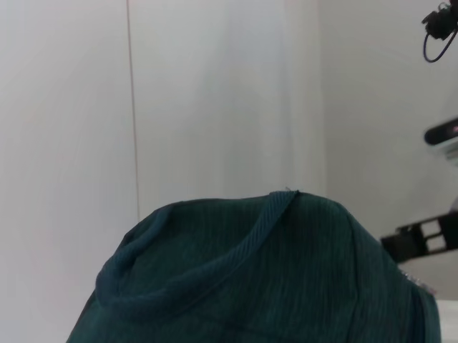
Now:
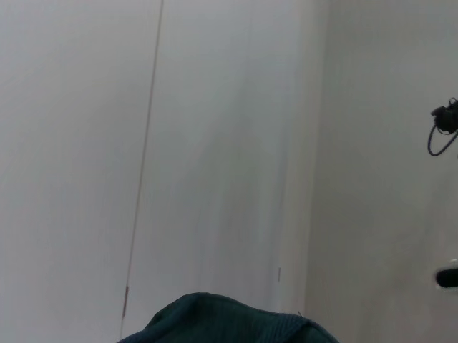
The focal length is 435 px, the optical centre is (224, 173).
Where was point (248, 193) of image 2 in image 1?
[250, 135]
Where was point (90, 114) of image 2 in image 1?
[70, 74]
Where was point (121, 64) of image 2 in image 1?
[93, 22]
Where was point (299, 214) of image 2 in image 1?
[310, 150]
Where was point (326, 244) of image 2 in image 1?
[342, 176]
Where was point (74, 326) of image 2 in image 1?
[93, 269]
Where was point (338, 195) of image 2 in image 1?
[348, 126]
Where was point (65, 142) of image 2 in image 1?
[50, 103]
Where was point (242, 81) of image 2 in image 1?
[226, 23]
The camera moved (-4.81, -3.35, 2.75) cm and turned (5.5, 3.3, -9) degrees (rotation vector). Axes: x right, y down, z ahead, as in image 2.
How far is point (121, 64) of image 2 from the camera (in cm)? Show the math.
Match in image 1: (93, 22)
Lens distortion: small
Corrected for the turn = (93, 22) rotated by (-5.5, -3.3, 9) degrees = (92, 45)
Shift in x = 92 − 121 = -29 px
Pixels from centre = 92 − 224 = -132 px
Depth = (focal length × move right − pixels from centre × move ahead) ÷ shift = (435 × (-4.81) − (-132) × 2.75) ÷ (-29) = (-2092.35 − (-363)) ÷ (-29) = -1729.35 ÷ (-29) = 59.6 cm
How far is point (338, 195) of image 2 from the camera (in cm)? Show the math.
Match in image 1: (348, 126)
Lens distortion: small
Corrected for the turn = (348, 126) rotated by (-5.5, -3.3, 9) degrees = (323, 186)
Shift in x = 323 − 338 = -15 px
Pixels from centre = 323 − 224 = 99 px
Depth = (focal length × move right − pixels from centre × move ahead) ÷ shift = (435 × (-4.81) − 99 × 2.75) ÷ (-15) = (-2092.35 − 272.25) ÷ (-15) = -2364.6 ÷ (-15) = 157.6 cm
